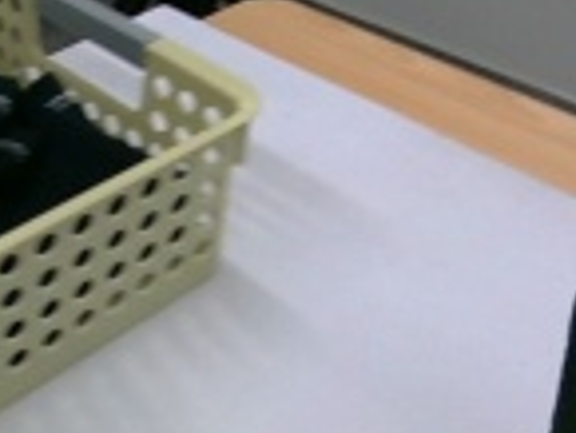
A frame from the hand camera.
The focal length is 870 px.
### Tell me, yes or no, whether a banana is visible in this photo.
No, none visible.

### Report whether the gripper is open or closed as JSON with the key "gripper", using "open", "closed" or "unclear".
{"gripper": "unclear"}

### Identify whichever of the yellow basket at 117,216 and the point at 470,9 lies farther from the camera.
point at 470,9

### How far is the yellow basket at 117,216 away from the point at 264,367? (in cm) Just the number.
8.5

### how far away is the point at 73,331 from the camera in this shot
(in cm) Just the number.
30.7

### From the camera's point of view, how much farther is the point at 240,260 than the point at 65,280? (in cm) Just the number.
9.1

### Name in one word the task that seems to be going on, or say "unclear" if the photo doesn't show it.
Unclear

